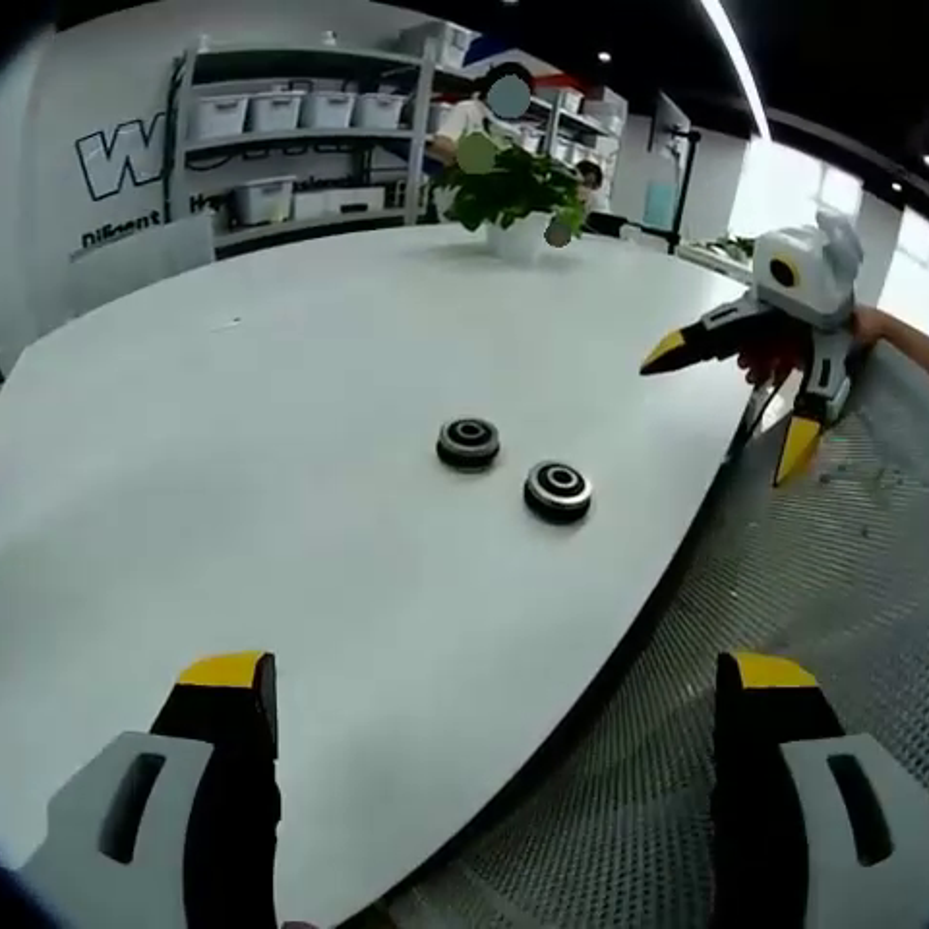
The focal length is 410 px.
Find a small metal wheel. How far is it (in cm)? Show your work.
Pixel: (556, 488)
Endpoints: (524, 487), (589, 497)
Size in the image = sqrt((589 - 524)**2 + (497 - 487)**2) = 66 px
Real size ~ 4.1 cm
Distance from the camera = focal length * real size / size in the image = 410 * 4.1 / 66 = 25.5 cm
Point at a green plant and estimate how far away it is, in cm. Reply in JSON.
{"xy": [523, 184], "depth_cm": 72.6}
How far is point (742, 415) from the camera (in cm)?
42.6
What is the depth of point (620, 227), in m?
1.749
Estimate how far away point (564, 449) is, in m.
0.316
